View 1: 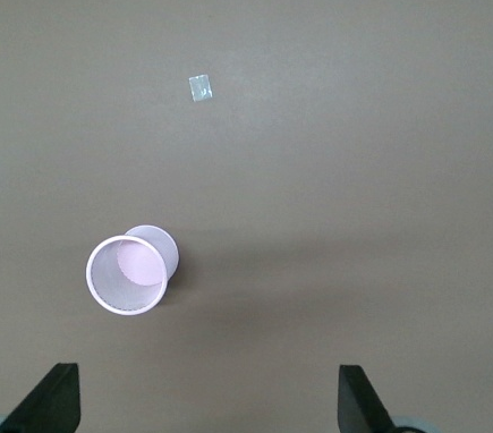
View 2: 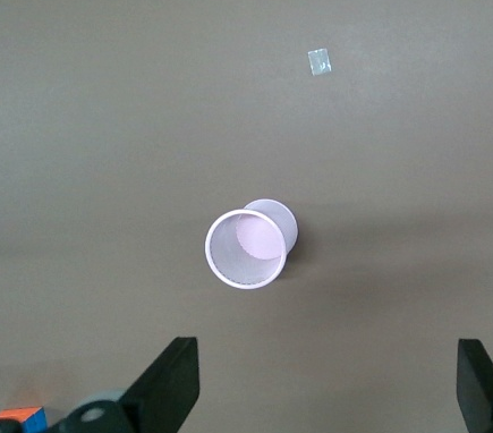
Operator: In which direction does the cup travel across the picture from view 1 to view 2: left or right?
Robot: right
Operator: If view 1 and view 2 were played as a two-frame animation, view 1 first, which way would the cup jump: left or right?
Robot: right
